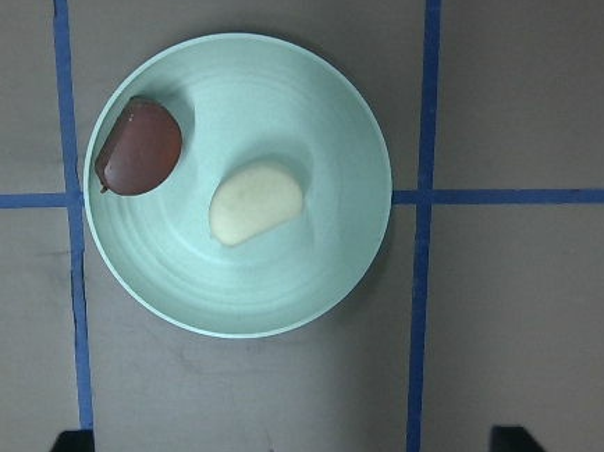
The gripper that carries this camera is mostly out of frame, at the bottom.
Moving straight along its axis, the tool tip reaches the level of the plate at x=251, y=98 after 27.7 cm.
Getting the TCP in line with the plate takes 0.4 cm to the left and 10.4 cm up.
